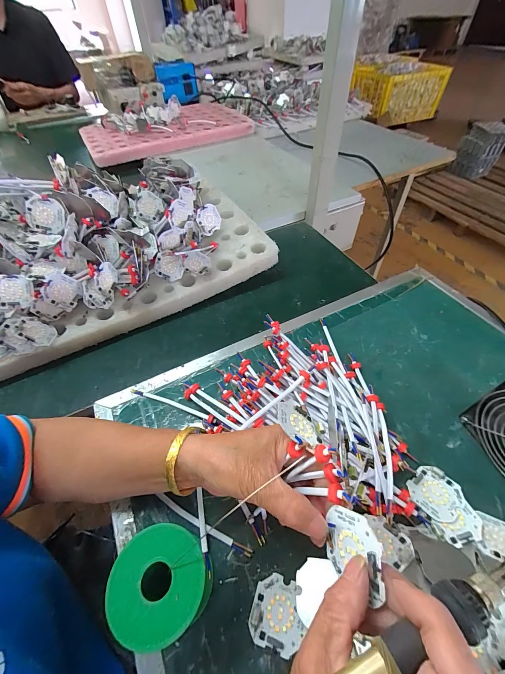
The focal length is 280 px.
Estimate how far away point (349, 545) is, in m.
0.178
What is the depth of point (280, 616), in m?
0.232
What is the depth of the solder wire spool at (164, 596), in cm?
22.5
